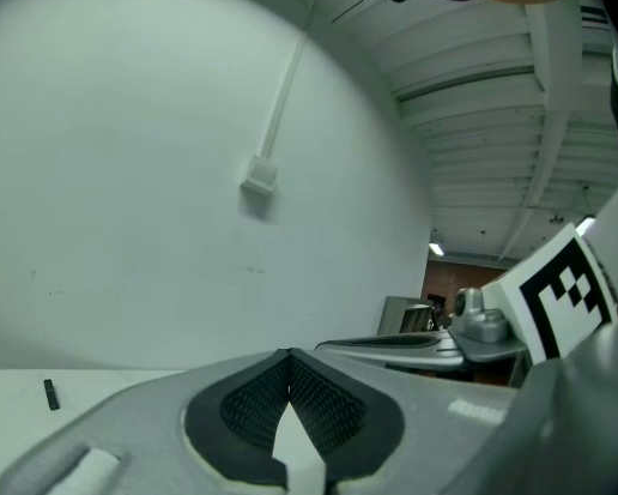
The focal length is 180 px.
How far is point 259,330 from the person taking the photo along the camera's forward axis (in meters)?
0.534

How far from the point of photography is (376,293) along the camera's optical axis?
1060 millimetres

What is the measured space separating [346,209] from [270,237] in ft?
1.343

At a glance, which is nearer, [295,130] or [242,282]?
[242,282]

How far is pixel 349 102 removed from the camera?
2.665 feet

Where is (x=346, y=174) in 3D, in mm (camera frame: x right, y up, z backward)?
(173, 333, -798)

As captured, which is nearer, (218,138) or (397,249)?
(218,138)

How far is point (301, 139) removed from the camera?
2.018ft

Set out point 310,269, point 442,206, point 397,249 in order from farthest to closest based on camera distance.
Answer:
1. point 442,206
2. point 397,249
3. point 310,269

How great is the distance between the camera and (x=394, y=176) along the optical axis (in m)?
1.172

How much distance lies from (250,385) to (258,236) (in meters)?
0.488

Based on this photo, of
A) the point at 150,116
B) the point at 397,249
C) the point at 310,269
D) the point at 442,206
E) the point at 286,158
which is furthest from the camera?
the point at 442,206

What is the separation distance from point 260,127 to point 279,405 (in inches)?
25.49

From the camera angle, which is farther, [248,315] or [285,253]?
[285,253]

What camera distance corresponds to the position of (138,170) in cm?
30.2

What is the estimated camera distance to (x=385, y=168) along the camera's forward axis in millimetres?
1066

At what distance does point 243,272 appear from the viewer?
1.632 feet

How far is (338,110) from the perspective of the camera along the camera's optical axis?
75.2 cm

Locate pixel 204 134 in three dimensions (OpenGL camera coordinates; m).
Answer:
(-0.271, 0.307, -0.399)

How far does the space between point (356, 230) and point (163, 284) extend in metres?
0.789

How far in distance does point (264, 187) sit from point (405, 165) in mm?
1324

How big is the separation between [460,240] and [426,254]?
336.6 centimetres

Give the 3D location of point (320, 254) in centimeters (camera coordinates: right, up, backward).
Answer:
(4.5, -2.8, -70.4)
